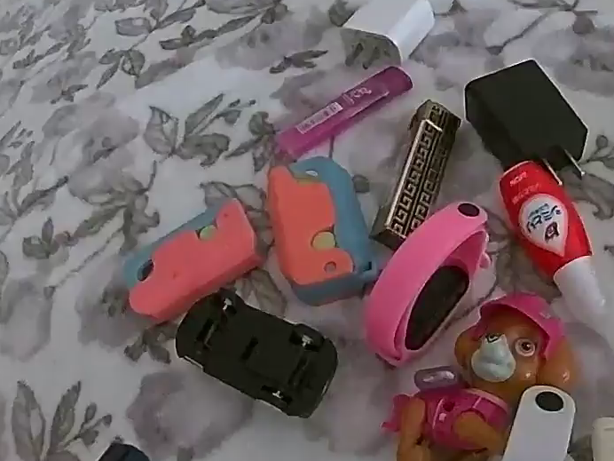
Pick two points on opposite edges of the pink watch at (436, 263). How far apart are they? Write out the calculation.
Actual span ≈ 6.8 cm
Endpoints: (375, 351), (477, 206)
Span in pixels = √((477 − 375)² + (351 − 206)²) = 177 px
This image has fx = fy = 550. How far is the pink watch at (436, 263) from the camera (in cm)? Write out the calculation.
Depth = focal length × actual span ÷ span in pixels = 550 × 6.8 ÷ 177 = 21.1 cm
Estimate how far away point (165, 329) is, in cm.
25.8
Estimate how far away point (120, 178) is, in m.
0.31
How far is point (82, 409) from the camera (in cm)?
24.7
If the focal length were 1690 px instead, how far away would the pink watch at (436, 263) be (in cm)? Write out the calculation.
Depth = focal length × actual span ÷ span in pixels = 1690 × 6.8 ÷ 177 = 64.9 cm
